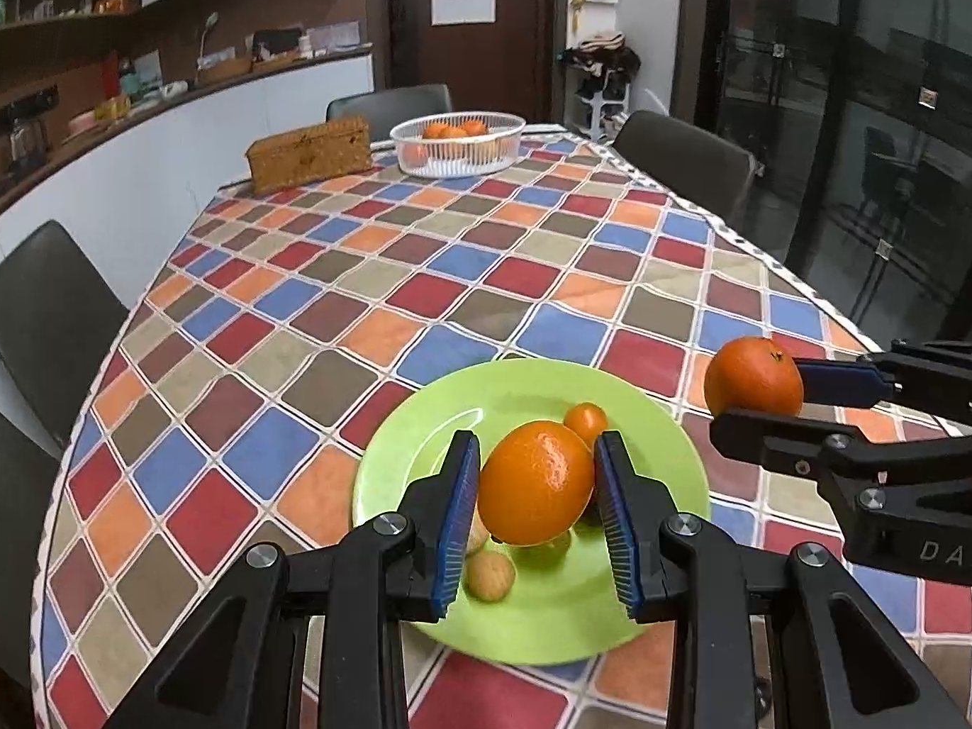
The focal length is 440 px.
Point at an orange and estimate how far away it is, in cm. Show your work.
Position in the image: (537, 483)
Opposite edges: (486, 461), (583, 509)
Size in the image = √((583 - 486)² + (509 - 461)²) = 108 px
True size ≈ 3.0 cm
Distance = focal length × true size / size in the image = 440 × 3.0 / 108 = 12.2 cm
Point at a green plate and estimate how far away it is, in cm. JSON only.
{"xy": [427, 418], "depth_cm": 29.2}
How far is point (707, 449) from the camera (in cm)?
29.4
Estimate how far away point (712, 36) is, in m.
1.42
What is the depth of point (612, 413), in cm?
30.2
